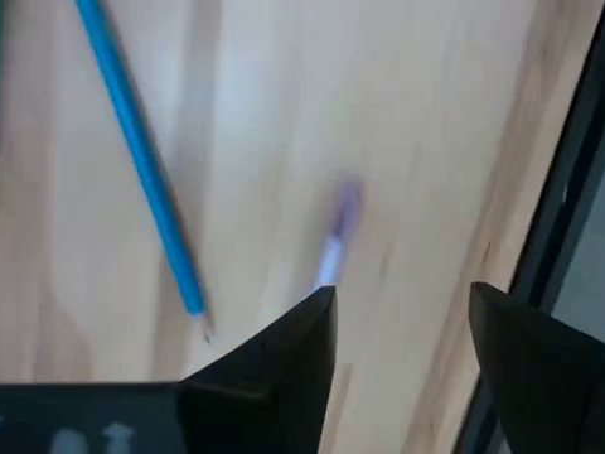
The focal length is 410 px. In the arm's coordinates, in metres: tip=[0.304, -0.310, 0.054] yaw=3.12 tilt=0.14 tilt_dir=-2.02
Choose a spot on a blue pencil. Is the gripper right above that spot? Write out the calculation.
Blue pencil: pixel (97, 25)
Spot straight below the gripper: (381, 249)
Gap right in the picture ≈ -0.098 m
Gap up in the picture ≈ 0.082 m
Picture right, in the arm's axes = (cos(yaw), sin(yaw)) = (cos(3.12), sin(3.12)) = (-1.000, 0.022)
Picture up, in the arm's axes = (-sin(yaw), cos(yaw)) = (-0.022, -1.000)
Move = gap right * picture right + gap up * picture up = -0.098 * (-1.000, 0.022) + 0.082 * (-0.022, -1.000) = (0.096, -0.084) m
New position = tip + move = (0.304, -0.310) + (0.096, -0.084) = (0.400, -0.394) m
Distance to move = sqrt(0.096^2 + (-0.084)^2) = 0.128 m
Lined up (within 0.02 m)? 0.128 >= 0.02, so no
